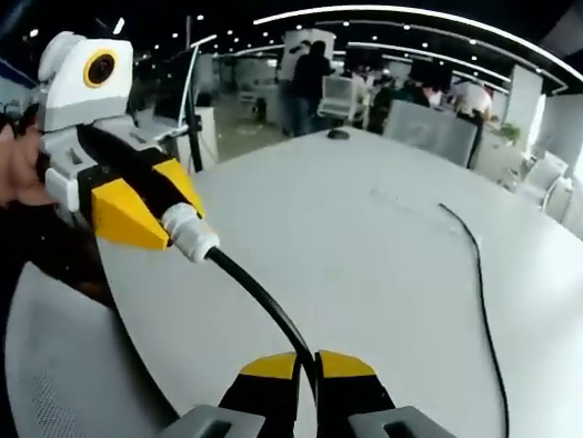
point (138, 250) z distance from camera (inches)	15.3
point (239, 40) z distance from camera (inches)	147.7
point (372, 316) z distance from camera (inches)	11.2
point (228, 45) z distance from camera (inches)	147.5
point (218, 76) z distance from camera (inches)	160.2
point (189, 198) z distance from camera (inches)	4.5
